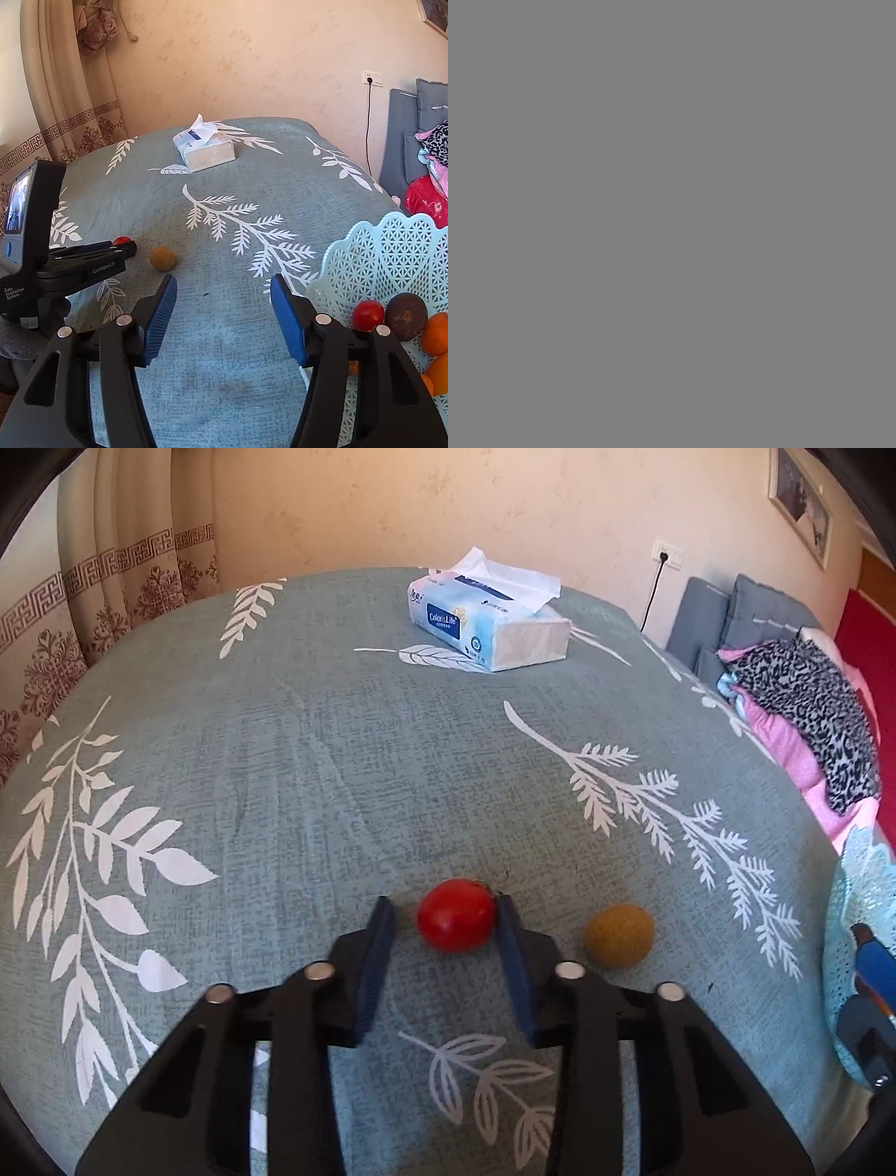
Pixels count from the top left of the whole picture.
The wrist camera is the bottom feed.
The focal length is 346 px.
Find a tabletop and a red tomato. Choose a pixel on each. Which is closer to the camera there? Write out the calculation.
Tabletop: pixel (315, 762), depth ~ 17.2 cm
Red tomato: pixel (457, 916), depth ~ 11.1 cm
Depths: 11.1 < 17.2
Closer to the camera: red tomato
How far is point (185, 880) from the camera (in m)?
0.122
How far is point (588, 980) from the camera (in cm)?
7.3
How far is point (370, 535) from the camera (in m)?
0.709
